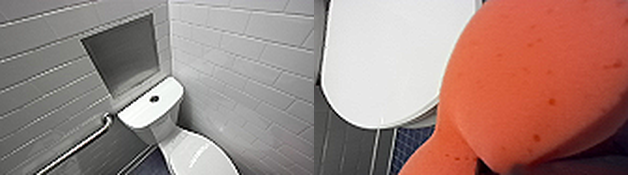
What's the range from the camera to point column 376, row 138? 0.913 m
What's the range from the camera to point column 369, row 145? 0.886 m
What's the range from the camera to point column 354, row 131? 0.815 m
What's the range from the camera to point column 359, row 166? 0.864 m
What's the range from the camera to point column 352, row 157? 0.828 m
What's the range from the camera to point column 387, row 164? 0.994 m
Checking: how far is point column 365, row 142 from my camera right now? 0.869 m
